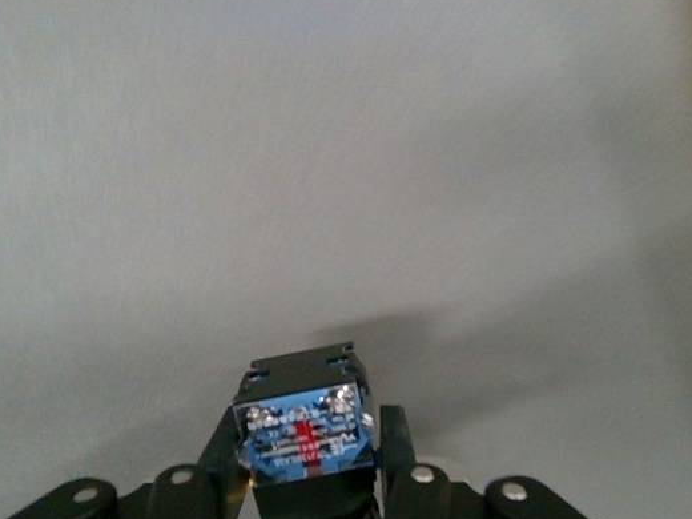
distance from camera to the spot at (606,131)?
0.174 m.
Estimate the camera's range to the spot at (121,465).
0.194 m.
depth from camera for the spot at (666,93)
0.172 m.
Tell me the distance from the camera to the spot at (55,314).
0.181 m.
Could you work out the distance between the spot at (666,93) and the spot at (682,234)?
0.049 m.
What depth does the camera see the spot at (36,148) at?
0.168 m.
